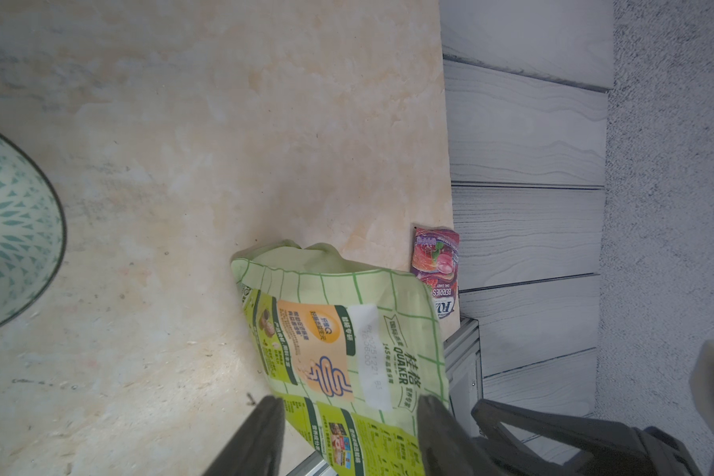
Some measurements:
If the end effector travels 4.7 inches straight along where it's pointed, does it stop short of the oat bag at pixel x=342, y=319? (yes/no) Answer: no
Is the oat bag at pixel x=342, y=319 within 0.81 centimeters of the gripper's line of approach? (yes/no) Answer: no
